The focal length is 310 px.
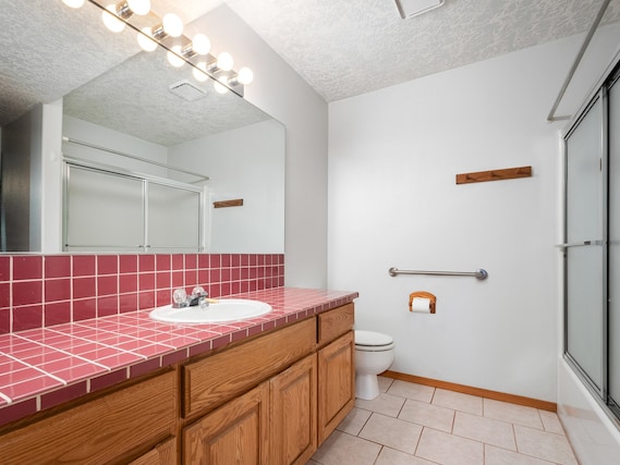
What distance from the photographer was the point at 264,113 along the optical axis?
1.93 m

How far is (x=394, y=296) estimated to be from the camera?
248cm

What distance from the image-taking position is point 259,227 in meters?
1.94

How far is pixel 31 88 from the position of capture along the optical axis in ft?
3.05

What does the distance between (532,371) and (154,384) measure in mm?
2307

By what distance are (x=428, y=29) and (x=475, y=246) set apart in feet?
4.67

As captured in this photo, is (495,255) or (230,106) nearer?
(230,106)

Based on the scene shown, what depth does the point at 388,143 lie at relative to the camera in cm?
256

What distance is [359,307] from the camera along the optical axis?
263 centimetres

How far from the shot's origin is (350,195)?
2.69 m

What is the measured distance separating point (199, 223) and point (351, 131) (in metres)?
1.70

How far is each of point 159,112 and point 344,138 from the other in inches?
68.1

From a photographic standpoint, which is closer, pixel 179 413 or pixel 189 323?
pixel 179 413

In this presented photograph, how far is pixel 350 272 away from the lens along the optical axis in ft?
8.74

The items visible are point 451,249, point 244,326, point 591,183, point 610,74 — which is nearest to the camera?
point 244,326

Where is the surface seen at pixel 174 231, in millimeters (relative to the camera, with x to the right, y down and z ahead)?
(-614, -5, 1398)

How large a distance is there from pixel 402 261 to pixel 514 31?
1.62 m

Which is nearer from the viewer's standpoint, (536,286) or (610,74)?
(610,74)

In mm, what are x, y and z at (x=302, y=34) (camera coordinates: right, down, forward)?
(-50, -1216, 1926)

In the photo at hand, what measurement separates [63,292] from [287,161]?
152 centimetres

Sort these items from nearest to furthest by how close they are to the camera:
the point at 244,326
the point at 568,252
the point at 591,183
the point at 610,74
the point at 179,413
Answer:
the point at 179,413
the point at 244,326
the point at 610,74
the point at 591,183
the point at 568,252

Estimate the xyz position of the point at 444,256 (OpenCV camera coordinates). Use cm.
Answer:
(97, 17, 233)

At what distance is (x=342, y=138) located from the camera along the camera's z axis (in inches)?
108
